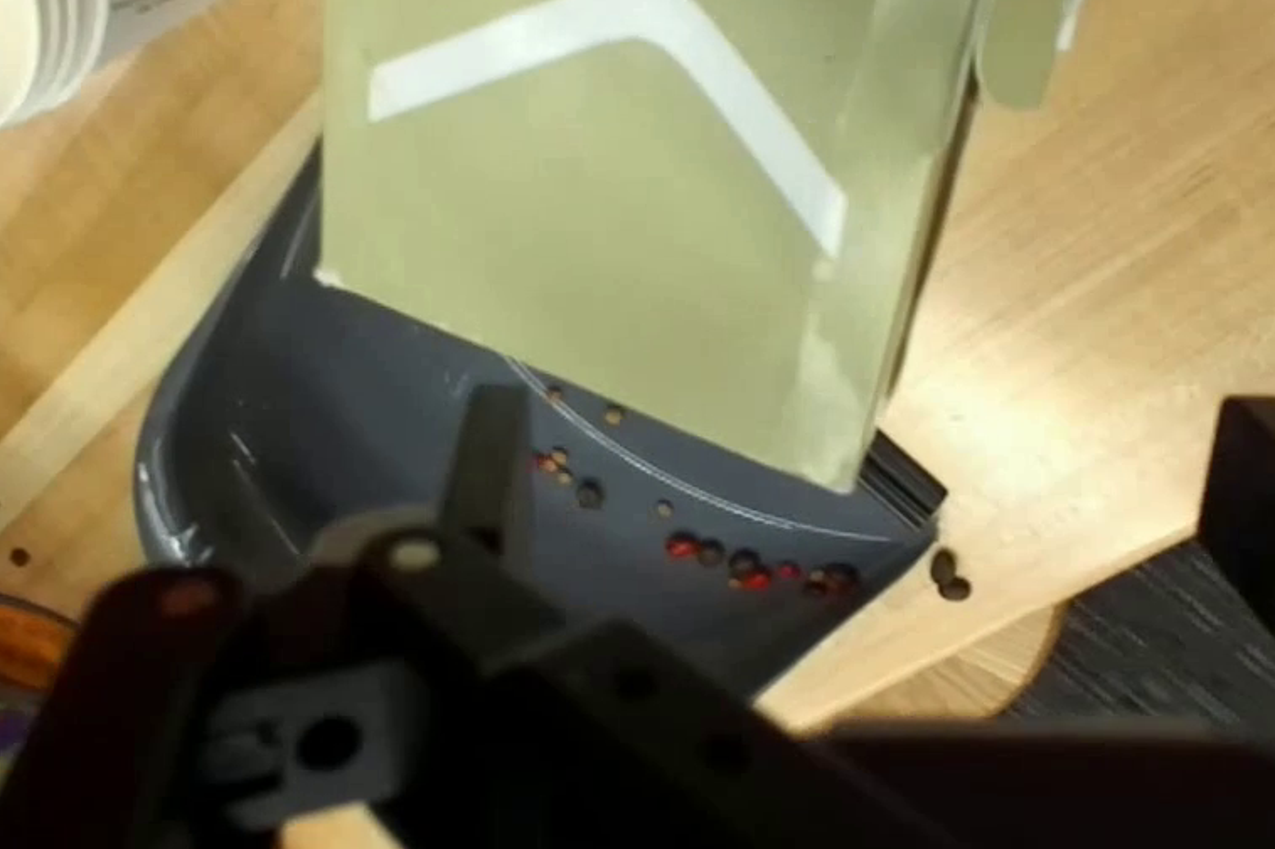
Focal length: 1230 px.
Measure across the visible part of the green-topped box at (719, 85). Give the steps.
Actual span: about 12.5 cm
Endpoints: (326, 78), (1040, 91)
Span in pixels = sqrt((1040 - 326)^2 + (91 - 78)^2) = 714 px
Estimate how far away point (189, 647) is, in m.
0.10
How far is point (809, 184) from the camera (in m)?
0.20
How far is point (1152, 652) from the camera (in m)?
1.49
